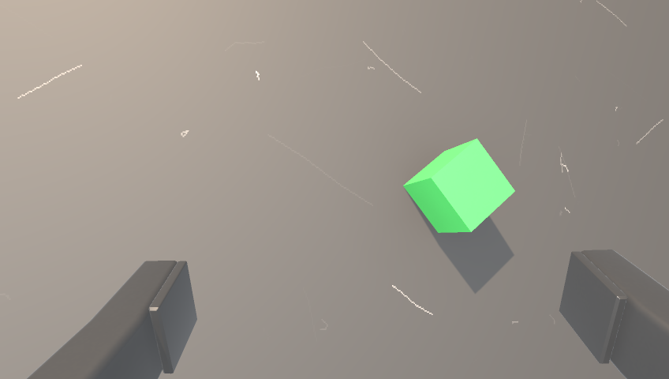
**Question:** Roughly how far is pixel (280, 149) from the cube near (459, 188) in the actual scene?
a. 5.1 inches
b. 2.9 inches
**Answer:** b. 2.9 inches

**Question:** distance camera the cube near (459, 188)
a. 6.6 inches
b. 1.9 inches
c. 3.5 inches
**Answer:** a. 6.6 inches

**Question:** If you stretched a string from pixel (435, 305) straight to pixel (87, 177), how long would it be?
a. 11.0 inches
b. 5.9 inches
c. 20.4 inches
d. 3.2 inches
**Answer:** b. 5.9 inches

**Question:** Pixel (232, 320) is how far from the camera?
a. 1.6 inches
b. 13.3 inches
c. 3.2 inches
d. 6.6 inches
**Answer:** d. 6.6 inches

